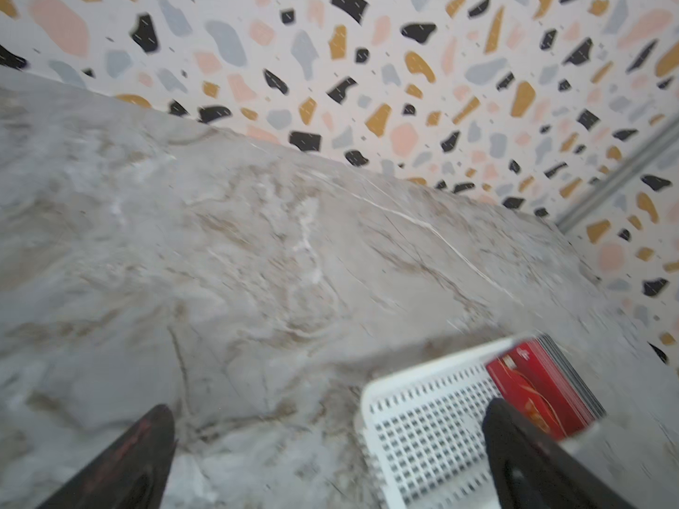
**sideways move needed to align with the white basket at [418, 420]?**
83 millimeters right

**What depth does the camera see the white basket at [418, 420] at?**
288 millimeters

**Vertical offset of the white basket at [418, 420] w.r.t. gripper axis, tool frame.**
180 millimeters down

